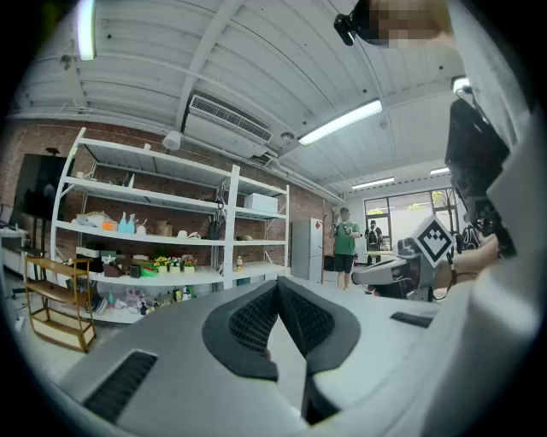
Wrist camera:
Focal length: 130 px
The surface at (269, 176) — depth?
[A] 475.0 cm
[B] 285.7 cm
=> B
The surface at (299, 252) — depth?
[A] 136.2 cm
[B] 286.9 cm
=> B
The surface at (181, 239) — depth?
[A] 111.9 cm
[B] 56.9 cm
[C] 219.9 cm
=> A
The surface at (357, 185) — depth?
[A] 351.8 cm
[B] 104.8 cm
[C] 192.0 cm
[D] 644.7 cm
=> A
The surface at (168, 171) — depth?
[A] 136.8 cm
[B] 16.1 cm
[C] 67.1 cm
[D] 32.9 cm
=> A
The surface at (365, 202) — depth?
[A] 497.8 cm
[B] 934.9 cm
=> A
